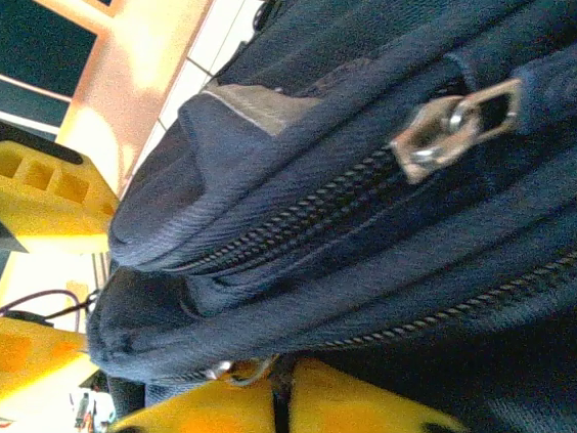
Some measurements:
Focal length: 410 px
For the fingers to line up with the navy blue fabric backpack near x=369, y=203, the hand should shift 16mm right.
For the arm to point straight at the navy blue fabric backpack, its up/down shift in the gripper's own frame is 44mm up.
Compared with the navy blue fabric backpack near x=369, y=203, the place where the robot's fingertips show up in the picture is lower.
